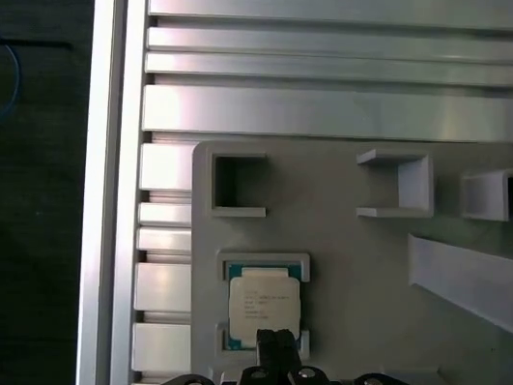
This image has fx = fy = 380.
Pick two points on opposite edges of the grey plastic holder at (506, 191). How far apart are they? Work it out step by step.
Real span ≈ 2.8 cm
Opposite edges: (506, 169), (508, 220)
Apparent span = √((508 - 506)² + (220 - 169)²) = 51 px
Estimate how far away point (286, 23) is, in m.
0.261
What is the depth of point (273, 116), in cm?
25.7
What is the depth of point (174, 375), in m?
0.250
